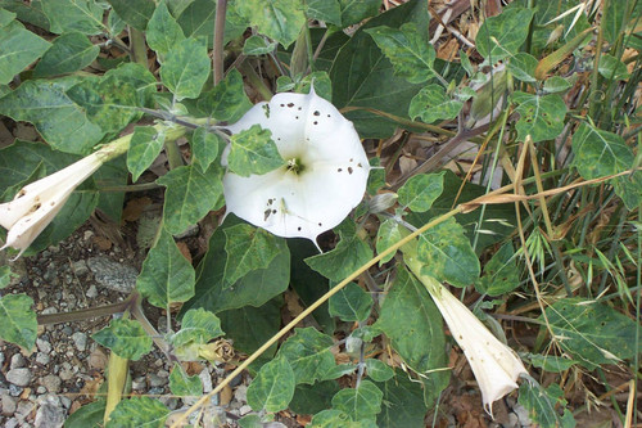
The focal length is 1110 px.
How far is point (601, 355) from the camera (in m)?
1.099
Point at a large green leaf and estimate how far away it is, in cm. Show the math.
Location: (415, 329)
Opposite edges: (397, 274), (438, 393)
Span in the image = sqrt((438 - 397)^2 + (393 - 274)^2) = 126 px
Actual span ≈ 12.4 cm
Distance = focal length * actual span / span in the image = 1110 * 12.4 / 126 = 109.2 cm
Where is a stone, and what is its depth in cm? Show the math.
Location: (113, 274)
Opposite edges: (87, 261), (135, 284)
Span in the image = sqrt((135 - 87)^2 + (284 - 261)^2) = 53 px
Actual span ≈ 6.0 cm
Distance = focal length * actual span / span in the image = 1110 * 6.0 / 53 = 125.7 cm
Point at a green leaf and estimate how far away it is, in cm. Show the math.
Location: (244, 285)
Opposite edges: (197, 283), (289, 274)
Span in the image = sqrt((289 - 197)^2 + (283 - 274)^2) = 92 px
Actual span ≈ 9.5 cm
Distance = focal length * actual span / span in the image = 1110 * 9.5 / 92 = 114.6 cm
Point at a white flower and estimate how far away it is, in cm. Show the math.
Location: (303, 171)
Opposite edges: (276, 234), (325, 100)
Span in the image = sqrt((325 - 276)^2 + (234 - 100)^2) = 143 px
Actual span ≈ 13.0 cm
Distance = focal length * actual span / span in the image = 1110 * 13.0 / 143 = 100.9 cm
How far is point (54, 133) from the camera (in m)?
1.071
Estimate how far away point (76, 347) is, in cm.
124.6
